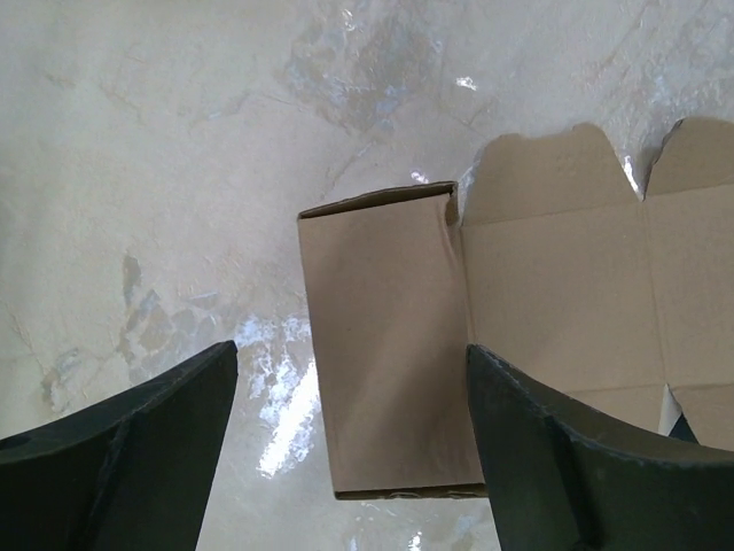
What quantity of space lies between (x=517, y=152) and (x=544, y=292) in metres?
0.081

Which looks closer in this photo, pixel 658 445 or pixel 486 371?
pixel 658 445

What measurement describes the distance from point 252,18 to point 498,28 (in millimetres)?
150

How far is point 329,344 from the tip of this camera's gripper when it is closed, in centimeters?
1.8

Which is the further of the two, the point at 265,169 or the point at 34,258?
the point at 34,258

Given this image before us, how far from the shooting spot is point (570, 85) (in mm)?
250

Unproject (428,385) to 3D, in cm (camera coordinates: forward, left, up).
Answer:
(15.7, -1.9, -3.7)

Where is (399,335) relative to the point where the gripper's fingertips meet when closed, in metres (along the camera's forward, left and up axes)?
(0.011, -0.017, 0.004)

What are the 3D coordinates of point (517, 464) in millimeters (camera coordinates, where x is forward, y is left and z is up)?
(96, -31, -40)

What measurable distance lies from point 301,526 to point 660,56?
343 mm

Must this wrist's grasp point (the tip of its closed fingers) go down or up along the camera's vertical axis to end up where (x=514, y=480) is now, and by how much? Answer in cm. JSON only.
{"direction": "down", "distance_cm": 2.0}

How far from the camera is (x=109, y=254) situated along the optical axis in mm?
292

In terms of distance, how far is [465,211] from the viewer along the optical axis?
259 millimetres

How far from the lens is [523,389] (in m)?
0.102

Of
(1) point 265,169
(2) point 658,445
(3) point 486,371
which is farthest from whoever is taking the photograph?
(1) point 265,169

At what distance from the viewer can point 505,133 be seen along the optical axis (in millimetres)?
255

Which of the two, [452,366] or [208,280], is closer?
[452,366]

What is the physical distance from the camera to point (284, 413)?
27.5 centimetres

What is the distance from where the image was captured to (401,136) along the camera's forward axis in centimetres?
26.4

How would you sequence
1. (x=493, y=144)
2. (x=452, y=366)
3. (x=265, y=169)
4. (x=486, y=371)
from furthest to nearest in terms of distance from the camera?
(x=265, y=169), (x=493, y=144), (x=452, y=366), (x=486, y=371)

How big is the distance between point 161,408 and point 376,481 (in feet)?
0.303

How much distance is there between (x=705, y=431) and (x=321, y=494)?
0.722 feet

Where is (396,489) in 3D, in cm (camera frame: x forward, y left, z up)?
(15.9, -0.8, -7.5)

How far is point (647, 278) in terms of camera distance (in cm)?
24.5

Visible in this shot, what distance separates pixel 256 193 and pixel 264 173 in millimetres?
13

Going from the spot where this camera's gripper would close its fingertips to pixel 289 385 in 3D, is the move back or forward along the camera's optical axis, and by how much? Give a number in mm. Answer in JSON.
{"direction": "forward", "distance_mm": 126}

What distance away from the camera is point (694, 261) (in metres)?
0.241
